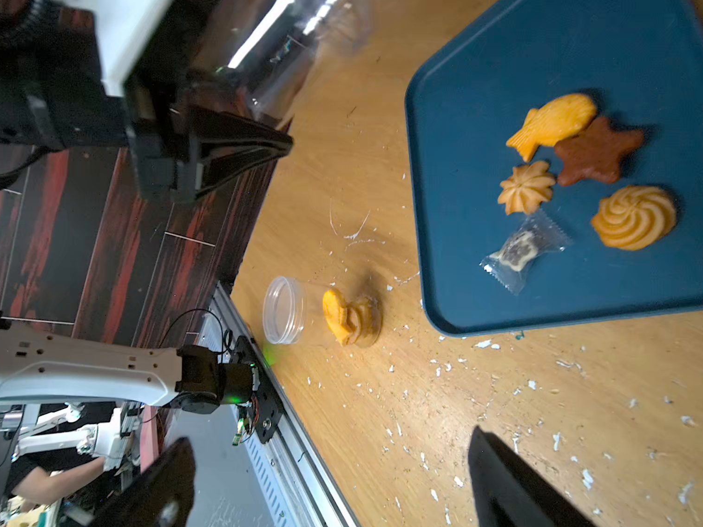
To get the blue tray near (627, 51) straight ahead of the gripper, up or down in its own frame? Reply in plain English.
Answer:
To aim directly at the blue tray near (627, 51), the end effector must shift, in its own frame, up.
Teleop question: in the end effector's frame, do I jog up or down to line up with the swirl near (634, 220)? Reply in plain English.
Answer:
In the gripper's own frame, the vertical direction toward the swirl near (634, 220) is up.
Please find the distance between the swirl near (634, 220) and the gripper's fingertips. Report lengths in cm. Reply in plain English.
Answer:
Right now, the swirl near (634, 220) is 24 centimeters from the gripper tips.
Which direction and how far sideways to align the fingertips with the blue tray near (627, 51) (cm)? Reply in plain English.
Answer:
The side-to-side move that centers the gripper on the blue tray near (627, 51) is 22 centimeters right.
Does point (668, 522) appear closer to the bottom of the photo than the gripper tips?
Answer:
Yes.
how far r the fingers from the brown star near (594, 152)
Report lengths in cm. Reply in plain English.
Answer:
The distance separating the brown star near (594, 152) from the fingertips is 27 centimeters.
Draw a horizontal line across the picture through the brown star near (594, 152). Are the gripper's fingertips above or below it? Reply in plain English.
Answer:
In the picture, the gripper's fingertips are below the brown star near (594, 152).
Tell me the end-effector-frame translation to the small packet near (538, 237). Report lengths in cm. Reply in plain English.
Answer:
The displacement from the fingertips to the small packet near (538, 237) in the end-effector frame is 17 centimeters right, 0 centimeters up and 18 centimeters forward.
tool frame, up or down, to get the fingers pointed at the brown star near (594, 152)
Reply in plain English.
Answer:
In the tool frame, pointing straight at the brown star near (594, 152) requires the gripper to move up.
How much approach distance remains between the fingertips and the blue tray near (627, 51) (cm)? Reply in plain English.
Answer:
The remaining forward travel before the fingers are even with the blue tray near (627, 51) is 22 centimeters.
